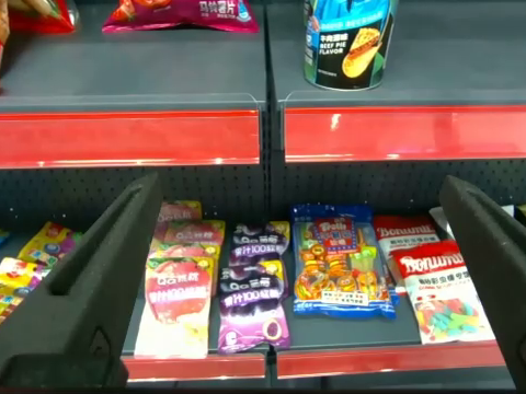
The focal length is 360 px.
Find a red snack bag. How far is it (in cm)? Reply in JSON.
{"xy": [450, 317], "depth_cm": 56.6}
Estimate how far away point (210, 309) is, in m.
0.58
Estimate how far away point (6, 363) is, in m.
0.06
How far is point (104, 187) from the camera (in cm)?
67.1
